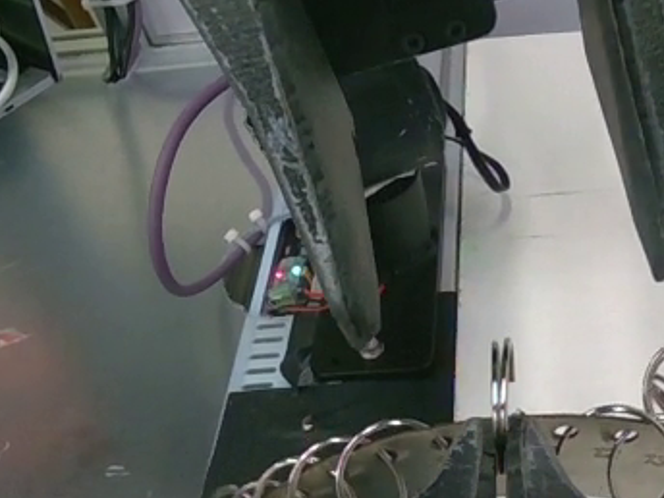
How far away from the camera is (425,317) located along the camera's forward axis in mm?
478

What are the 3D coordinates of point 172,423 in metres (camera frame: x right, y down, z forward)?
(-0.084, 0.096, 0.475)

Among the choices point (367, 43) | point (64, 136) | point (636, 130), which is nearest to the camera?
point (636, 130)

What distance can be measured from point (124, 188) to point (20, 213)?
2.87 inches

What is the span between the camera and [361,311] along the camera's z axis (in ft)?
0.478

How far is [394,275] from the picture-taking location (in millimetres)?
508

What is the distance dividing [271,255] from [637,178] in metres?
0.437

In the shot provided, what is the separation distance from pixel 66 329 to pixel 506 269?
0.272 metres

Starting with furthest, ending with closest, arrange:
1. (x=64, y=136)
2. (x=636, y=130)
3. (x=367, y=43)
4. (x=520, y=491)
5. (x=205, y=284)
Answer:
(x=64, y=136) → (x=205, y=284) → (x=367, y=43) → (x=636, y=130) → (x=520, y=491)

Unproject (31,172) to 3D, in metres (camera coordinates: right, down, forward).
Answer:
(-0.216, -0.054, 0.688)

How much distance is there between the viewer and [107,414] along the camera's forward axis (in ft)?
1.613

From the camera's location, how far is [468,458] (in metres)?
0.115

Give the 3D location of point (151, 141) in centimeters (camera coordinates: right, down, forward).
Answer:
(-13.1, -7.9, 68.9)

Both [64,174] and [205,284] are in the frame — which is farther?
[64,174]

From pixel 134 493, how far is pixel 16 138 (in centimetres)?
37.9

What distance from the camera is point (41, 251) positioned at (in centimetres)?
61.4

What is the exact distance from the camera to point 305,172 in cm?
14.3

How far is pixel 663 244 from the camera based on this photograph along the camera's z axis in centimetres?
13.2

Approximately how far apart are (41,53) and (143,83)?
7.8 cm

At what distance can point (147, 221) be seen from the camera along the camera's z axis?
584mm

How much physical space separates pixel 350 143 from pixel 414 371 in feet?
0.970

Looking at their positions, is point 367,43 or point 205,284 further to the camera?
point 205,284

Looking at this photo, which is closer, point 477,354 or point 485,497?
point 485,497
